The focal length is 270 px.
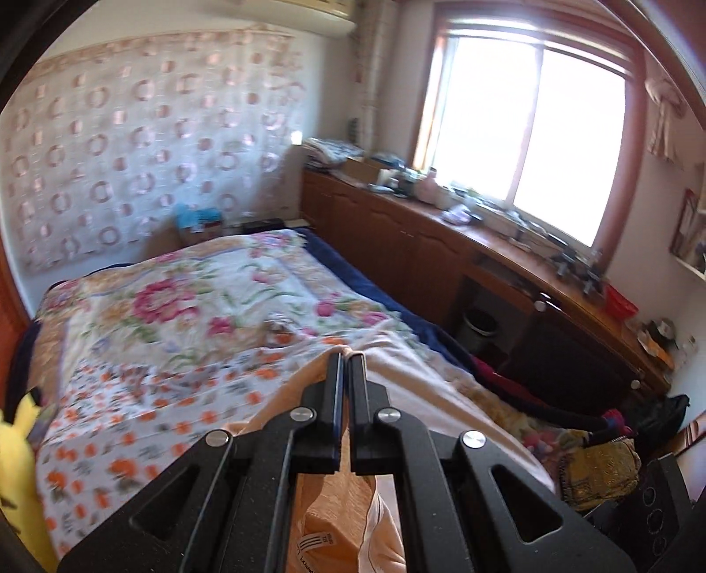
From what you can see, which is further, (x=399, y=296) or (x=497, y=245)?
(x=399, y=296)

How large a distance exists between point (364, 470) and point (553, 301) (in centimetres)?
126.1

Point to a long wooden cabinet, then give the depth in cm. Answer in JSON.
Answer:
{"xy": [441, 247], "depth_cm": 136.1}

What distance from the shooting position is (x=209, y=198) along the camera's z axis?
1641 mm

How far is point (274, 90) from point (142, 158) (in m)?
1.001

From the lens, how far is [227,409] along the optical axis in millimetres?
315

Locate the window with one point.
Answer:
[530,124]

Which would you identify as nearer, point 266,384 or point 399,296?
point 266,384

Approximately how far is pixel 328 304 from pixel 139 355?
0.666m

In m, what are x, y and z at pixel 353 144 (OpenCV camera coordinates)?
(0.061, -1.216, 1.937)

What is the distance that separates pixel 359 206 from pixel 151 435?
1.676 metres

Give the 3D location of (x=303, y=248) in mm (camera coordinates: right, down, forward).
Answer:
(-206, -240, 1318)

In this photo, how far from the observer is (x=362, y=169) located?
166.9 centimetres

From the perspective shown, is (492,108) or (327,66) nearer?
(492,108)

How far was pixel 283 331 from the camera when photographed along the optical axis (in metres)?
0.684

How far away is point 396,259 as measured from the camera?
1606mm

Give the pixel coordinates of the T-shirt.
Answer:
[340,520]

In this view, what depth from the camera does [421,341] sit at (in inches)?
35.20

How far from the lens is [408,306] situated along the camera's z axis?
1631mm

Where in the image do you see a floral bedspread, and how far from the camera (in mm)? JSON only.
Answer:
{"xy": [177, 309], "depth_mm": 808}

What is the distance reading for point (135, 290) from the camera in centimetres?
83.7
